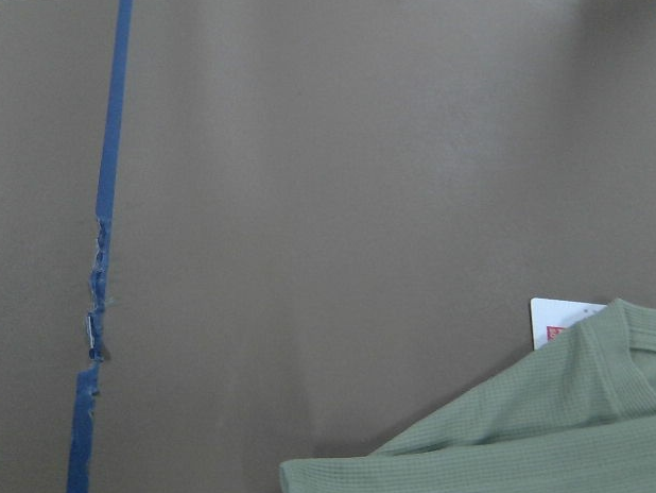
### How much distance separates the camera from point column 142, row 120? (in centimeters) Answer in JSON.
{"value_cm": 32}

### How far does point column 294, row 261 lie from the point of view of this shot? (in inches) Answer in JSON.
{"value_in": 11}

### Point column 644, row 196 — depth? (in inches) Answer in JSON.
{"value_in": 12}

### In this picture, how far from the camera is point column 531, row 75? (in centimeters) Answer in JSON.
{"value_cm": 34}

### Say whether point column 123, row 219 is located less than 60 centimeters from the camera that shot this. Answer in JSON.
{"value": true}

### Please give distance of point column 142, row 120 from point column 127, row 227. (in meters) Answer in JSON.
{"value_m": 0.08}

